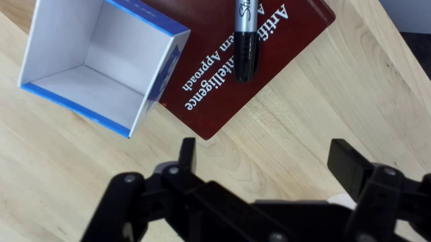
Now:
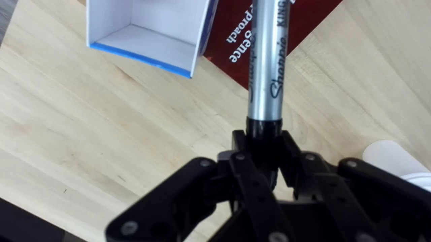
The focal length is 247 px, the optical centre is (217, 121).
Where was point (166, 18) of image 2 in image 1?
[121, 62]
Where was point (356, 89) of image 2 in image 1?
[312, 142]
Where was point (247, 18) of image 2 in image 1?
[204, 68]
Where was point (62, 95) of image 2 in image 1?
[1, 134]
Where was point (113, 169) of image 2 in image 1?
[54, 220]
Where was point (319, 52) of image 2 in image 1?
[275, 105]
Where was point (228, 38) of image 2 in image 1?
[184, 86]
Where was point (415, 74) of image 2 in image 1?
[364, 130]
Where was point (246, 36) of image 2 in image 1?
[202, 85]
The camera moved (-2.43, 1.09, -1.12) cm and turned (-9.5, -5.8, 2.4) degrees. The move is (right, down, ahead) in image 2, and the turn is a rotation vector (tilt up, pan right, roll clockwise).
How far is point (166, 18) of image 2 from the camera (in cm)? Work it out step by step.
Match in image 1: (121, 62)
Lens distortion: small
With the camera's turn undone = (121, 62) rotated by (9.5, 5.8, -2.4) degrees = (141, 23)
Disparity in x = 141 - 166 = -25 px
Pixels from centre = 141 - 217 = -76 px
Depth = (focal length × move right - pixels from centre × move ahead) / disparity = (247 × (-2.43) - (-76) × (-1.12)) / (-25) = (-600.21 - 85.12) / (-25) = -685.33 / (-25) = 27.4 cm
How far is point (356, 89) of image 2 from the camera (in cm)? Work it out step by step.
Match in image 1: (312, 142)
Lens distortion: small
With the camera's turn undone = (312, 142) rotated by (9.5, 5.8, -2.4) degrees = (342, 96)
Disparity in x = 342 - 356 = -14 px
Pixels from centre = 342 - 217 = 125 px
Depth = (focal length × move right - pixels from centre × move ahead) / disparity = (247 × (-2.43) - 125 × (-1.12)) / (-14) = (-600.21 - (-140)) / (-14) = -460.21 / (-14) = 32.9 cm
